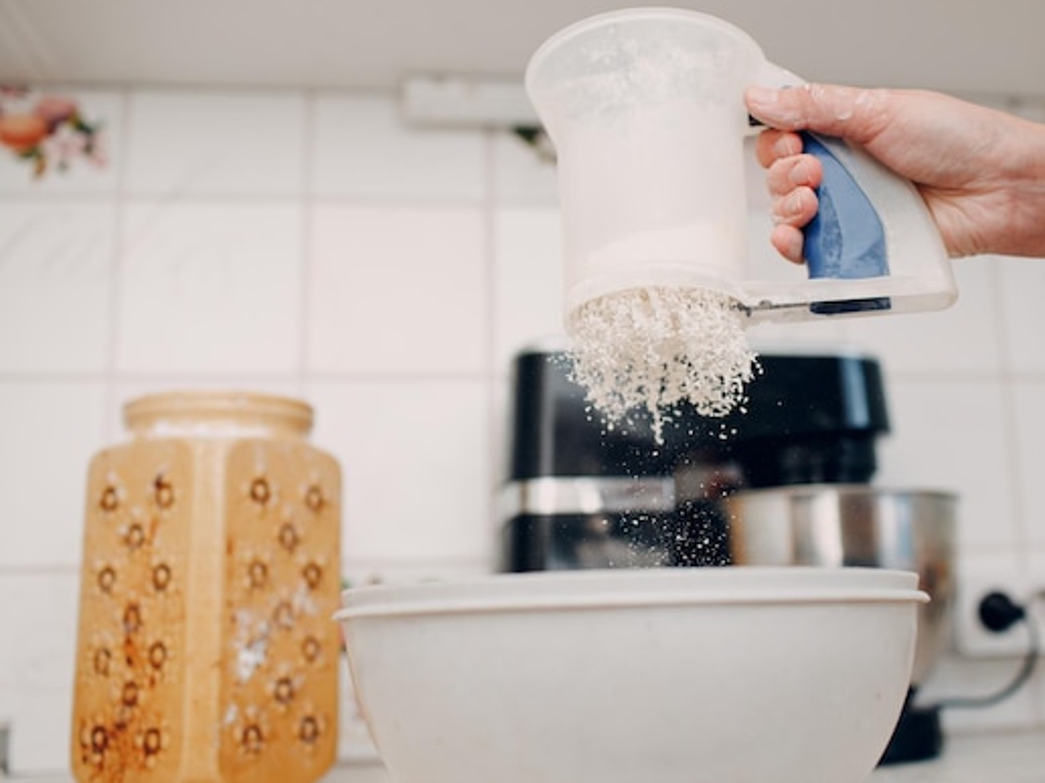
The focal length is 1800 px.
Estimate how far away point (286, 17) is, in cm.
169.2
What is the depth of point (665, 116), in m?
1.17
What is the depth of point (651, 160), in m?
1.17
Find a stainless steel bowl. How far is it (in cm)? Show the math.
Position in the image: (855, 541)
Opposite edges: (726, 498), (954, 575)
Size in pixels = √((954 - 726)² + (575 - 498)²) = 241 px
Actual size ≈ 21.0 cm
Distance from the camera = focal length × actual size / size in pixels = 1800 × 21.0 / 241 = 156.8 cm
